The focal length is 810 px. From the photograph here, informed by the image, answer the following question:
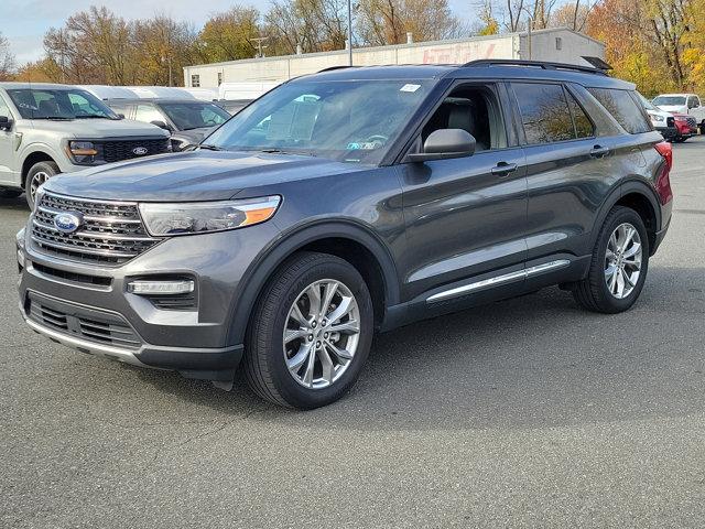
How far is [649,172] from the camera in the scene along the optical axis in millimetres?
6352

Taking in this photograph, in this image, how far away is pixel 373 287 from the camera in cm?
448

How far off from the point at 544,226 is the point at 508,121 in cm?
74

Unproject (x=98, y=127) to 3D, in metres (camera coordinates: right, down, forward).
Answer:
(-3.35, -1.81, 10.67)

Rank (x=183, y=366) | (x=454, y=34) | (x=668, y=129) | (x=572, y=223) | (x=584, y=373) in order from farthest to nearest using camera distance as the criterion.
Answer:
(x=454, y=34) > (x=668, y=129) > (x=572, y=223) > (x=584, y=373) > (x=183, y=366)

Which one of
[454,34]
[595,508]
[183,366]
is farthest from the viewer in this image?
[454,34]

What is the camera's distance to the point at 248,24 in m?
79.8

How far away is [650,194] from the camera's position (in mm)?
6359

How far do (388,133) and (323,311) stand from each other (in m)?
1.16

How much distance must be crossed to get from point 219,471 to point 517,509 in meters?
1.26

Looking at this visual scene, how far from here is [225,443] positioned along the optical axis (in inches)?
148

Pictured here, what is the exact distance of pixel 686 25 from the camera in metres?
56.9

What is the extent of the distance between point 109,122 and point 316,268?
26.3 ft

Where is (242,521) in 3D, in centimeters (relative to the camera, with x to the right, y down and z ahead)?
(-41, 97, 306)

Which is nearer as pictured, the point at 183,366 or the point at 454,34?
the point at 183,366

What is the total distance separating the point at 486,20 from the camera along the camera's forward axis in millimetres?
72438

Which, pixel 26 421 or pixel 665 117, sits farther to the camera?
pixel 665 117

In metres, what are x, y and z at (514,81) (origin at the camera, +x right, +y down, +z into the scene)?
(1.09, -1.23, 5.43)

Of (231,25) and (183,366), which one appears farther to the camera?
(231,25)

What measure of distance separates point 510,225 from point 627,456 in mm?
1869

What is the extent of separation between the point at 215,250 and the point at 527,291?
8.17 ft

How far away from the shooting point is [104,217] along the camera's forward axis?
3861 mm

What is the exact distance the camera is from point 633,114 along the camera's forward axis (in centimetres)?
655
